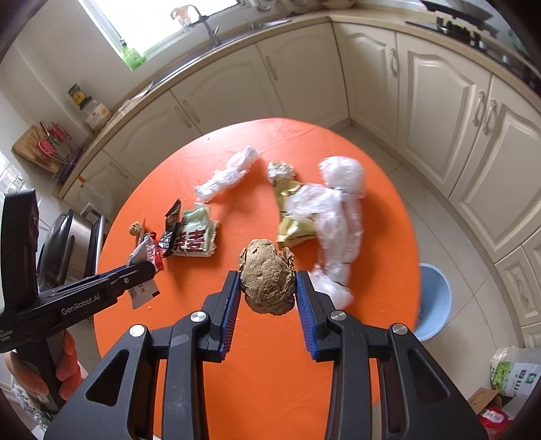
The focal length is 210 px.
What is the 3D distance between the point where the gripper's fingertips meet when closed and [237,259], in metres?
0.117

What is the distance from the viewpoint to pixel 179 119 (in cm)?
82.4

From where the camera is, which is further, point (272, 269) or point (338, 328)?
point (272, 269)

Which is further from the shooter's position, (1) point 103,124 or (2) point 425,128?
(1) point 103,124

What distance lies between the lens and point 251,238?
9.74 inches

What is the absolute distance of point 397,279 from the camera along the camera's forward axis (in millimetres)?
166

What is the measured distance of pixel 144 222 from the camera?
0.350 m

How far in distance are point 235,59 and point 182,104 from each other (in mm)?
316

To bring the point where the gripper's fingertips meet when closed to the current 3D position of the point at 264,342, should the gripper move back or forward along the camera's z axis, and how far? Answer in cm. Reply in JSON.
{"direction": "forward", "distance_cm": 5.3}

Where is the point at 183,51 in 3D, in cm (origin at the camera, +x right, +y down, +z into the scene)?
(-53.5, -109.6, 93.3)

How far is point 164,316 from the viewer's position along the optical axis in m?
0.236

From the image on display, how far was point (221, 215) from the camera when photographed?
0.283m

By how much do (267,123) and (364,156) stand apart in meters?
0.195

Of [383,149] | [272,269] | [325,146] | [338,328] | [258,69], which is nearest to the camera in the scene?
[338,328]

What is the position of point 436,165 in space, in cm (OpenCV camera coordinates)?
(77.7, -25.7, 69.3)

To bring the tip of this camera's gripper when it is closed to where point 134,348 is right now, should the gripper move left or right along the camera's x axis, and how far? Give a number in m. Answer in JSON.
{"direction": "left", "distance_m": 0.047}

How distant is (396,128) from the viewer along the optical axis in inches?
32.57

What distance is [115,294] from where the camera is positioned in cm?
12.5

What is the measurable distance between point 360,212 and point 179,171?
34.3 cm

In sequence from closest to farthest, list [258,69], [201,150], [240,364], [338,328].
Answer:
1. [338,328]
2. [240,364]
3. [201,150]
4. [258,69]

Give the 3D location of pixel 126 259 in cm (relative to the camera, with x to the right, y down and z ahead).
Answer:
(-26.4, 7.1, 32.6)

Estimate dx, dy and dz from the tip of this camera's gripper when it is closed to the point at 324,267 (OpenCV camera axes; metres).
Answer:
(0.052, 0.005, 0.053)

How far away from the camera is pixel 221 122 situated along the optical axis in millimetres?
922

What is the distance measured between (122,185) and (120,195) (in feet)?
0.229

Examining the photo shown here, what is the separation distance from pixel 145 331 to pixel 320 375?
163mm

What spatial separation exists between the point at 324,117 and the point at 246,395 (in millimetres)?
1317

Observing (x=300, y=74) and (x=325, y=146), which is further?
(x=300, y=74)
